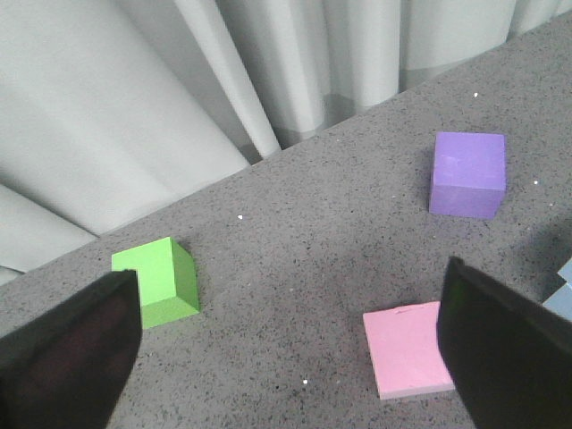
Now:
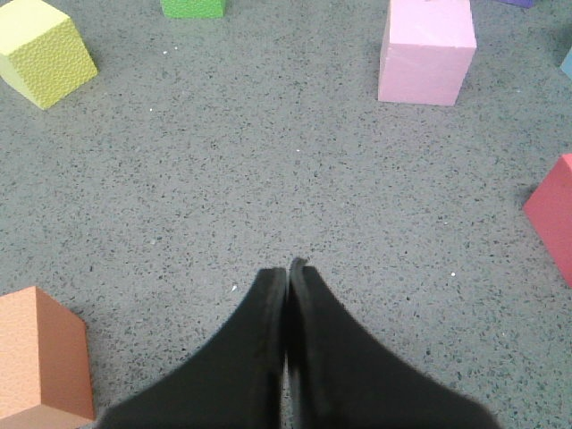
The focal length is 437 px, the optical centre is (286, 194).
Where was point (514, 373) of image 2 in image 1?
out of view
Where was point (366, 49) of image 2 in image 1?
[350, 324]
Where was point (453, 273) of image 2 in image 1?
out of view
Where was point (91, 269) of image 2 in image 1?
out of view
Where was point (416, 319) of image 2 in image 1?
out of view
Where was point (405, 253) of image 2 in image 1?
out of view
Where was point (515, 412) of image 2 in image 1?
out of view
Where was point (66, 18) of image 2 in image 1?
out of view
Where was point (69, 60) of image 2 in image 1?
out of view
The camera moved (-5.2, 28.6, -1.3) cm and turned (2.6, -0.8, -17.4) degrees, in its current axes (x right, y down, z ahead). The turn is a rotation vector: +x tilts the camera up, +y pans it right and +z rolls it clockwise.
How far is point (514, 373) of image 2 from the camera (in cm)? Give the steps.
In image 1: out of view, so can't triangulate
Estimated depth ≈ 25.0 cm
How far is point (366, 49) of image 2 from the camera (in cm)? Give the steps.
In image 1: (350, 324)
Lens distortion: small
Corrected for the turn = (350, 324) rotated by (-2.6, 0.8, 17.4) degrees = (312, 360)
Shift in y = 360 - 49 = 311 px
Pixels from centre = 360 - 194 = 166 px
Depth = (focal length · move down - pixels from centre · move ahead) / shift = (437 · 28.6 - 166 · (-1.3)) / 311 = (12498.2 - (-215.8)) / 311 = 12714 / 311 = 40.9 cm
